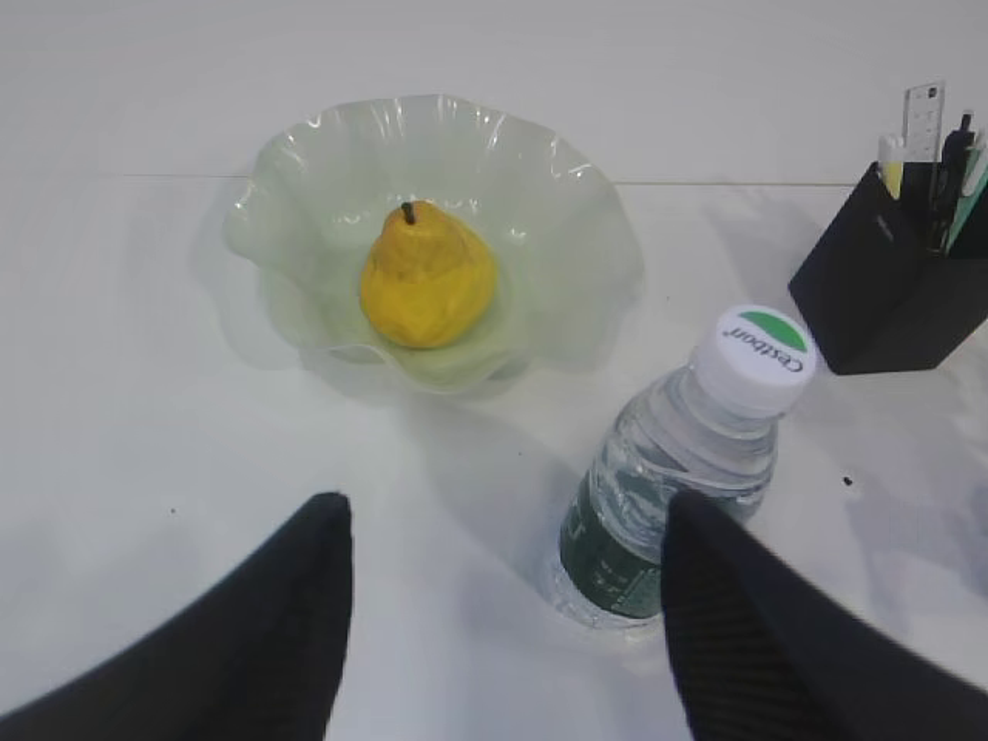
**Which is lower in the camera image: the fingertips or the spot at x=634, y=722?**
The spot at x=634, y=722

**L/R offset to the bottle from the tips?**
Right by 6.1 cm

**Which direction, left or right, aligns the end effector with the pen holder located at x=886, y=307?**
Right

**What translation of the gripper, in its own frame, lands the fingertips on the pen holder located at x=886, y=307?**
Right by 20.6 cm, down by 5.3 cm, forward by 29.4 cm

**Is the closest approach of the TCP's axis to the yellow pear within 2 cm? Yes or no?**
No

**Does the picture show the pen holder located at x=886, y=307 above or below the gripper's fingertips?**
Above

